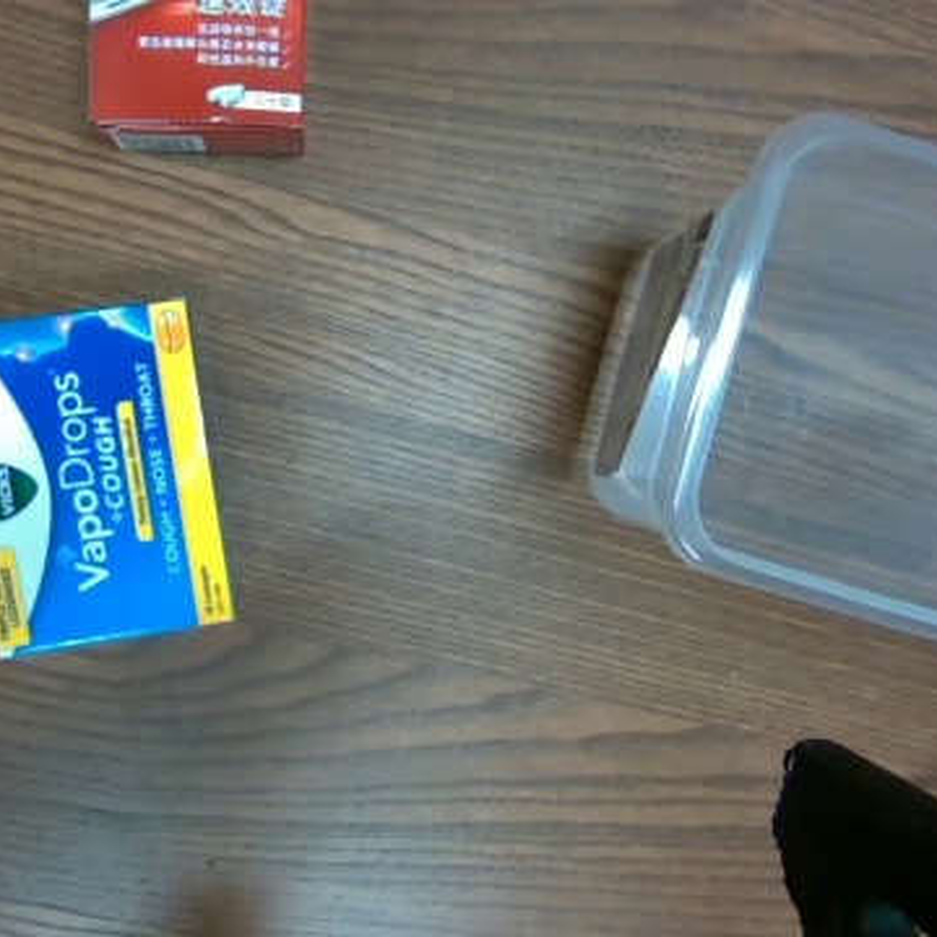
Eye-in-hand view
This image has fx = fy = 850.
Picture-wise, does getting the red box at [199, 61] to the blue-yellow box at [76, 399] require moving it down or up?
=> down
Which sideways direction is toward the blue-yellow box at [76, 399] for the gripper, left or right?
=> left
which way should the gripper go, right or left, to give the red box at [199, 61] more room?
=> right
